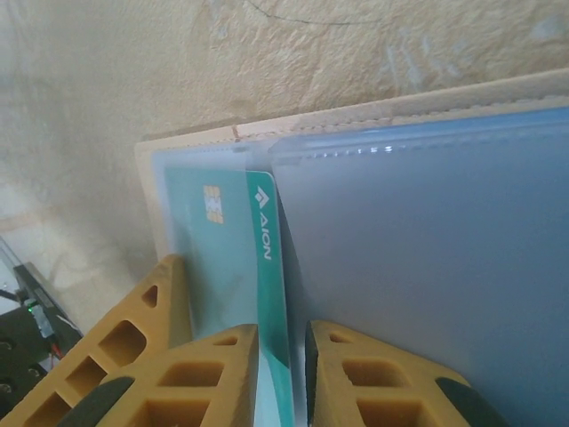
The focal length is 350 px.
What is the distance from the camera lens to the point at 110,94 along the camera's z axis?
0.453ft

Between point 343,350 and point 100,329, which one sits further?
point 100,329

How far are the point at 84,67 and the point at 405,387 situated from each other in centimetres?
16.4

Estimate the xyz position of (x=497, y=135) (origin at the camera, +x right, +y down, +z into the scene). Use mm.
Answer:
(33, -12, 53)

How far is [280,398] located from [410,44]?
102 millimetres

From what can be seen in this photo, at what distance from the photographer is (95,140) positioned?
6.37 inches

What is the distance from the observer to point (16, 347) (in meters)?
0.335

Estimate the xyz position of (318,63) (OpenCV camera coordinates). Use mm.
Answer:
(7, -30, 72)

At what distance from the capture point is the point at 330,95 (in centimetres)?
7.2

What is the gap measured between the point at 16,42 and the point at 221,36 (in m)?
0.177

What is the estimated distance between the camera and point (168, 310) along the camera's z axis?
0.346ft

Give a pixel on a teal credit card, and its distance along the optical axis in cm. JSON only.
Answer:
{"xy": [233, 241], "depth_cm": 10.4}

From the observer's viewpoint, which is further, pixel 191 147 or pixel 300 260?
pixel 191 147

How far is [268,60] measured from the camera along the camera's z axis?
8.0 centimetres

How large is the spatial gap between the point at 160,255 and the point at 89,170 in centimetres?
6.8

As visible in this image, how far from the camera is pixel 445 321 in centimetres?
6.7

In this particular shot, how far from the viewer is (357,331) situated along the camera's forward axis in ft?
0.273

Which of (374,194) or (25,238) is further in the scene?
(25,238)
